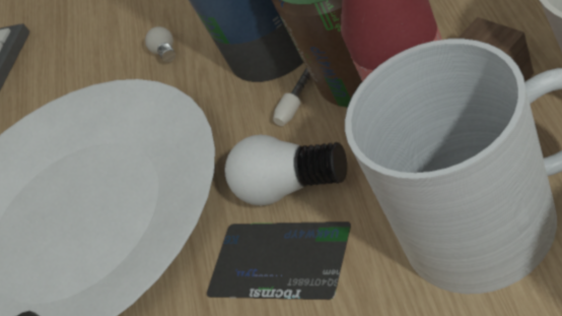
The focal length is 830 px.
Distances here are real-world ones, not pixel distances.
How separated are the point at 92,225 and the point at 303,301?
183 mm

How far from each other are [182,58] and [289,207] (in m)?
0.20

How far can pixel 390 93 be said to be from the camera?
1.428 ft

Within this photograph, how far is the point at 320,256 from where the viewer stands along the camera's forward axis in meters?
0.50

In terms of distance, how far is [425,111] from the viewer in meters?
0.45

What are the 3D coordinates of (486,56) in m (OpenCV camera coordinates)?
(0.102, -0.050, 0.408)

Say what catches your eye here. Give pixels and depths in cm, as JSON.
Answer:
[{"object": "bulb", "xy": [160, 43], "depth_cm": 67.2}, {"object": "card", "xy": [280, 260], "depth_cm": 50.5}, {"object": "mug", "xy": [447, 124], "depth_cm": 46.3}]

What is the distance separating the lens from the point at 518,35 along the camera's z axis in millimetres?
497

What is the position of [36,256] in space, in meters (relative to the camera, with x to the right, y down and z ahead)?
(-0.172, 0.069, 0.590)

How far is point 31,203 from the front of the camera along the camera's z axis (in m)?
0.63

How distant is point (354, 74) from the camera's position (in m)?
0.53

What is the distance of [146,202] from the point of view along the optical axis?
1.904 feet

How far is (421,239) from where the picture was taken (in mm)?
413
